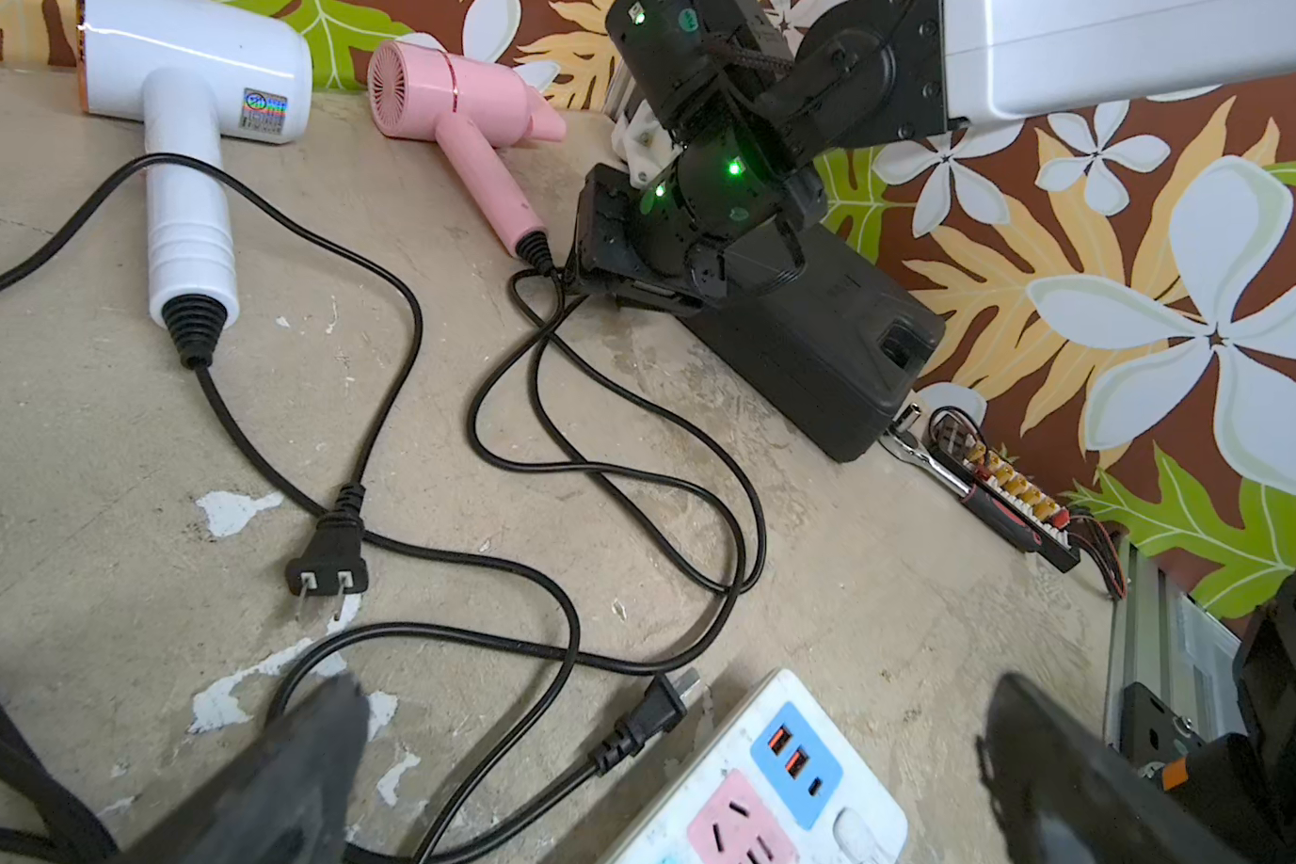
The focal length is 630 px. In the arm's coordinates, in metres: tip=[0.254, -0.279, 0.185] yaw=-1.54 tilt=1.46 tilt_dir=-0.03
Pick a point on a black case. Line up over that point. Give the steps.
Black case: at (823, 347)
Going straight down, the gripper lands: below the picture
Gap right in the picture ≈ 0.162 m
Gap up in the picture ≈ 0.336 m
Picture right, in the arm's axes = (cos(yaw), sin(yaw)) = (cos(-1.54), sin(-1.54)) = (0.031, -1.000)
Picture up, in the arm's axes = (-sin(yaw), cos(yaw)) = (1.000, 0.031)
Move = gap right × picture right + gap up × picture up = 0.162 × (0.031, -1.000) + 0.336 × (1.000, 0.031) = (0.341, -0.152) m
Goal = tip + move = (0.254, -0.279) + (0.341, -0.152) = (0.595, -0.431) m
Length of the move = √(0.341² + (-0.152)²) = 0.373 m
Lined up already (within 0.02 m)? 0.373 ≥ 0.02, so no
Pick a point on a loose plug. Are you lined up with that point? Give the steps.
Loose plug: at (646, 714)
Going straight down, the gripper lands: below the picture
Gap right in the picture ≈ 0.056 m
Gap up in the picture ≈ 0.083 m
Picture right, in the arm's axes = (cos(yaw), sin(yaw)) = (cos(-1.54), sin(-1.54)) = (0.031, -1.000)
Picture up, in the arm's axes = (-sin(yaw), cos(yaw)) = (1.000, 0.031)
Move = gap right × picture right + gap up × picture up = 0.056 × (0.031, -1.000) + 0.083 × (1.000, 0.031) = (0.085, -0.053) m
Goal = tip + move = (0.254, -0.279) + (0.085, -0.053) = (0.339, -0.332) m
Length of the move = √(0.085² + (-0.053)²) = 0.100 m
Lined up (within 0.02 m)? 0.100 ≥ 0.02, so no
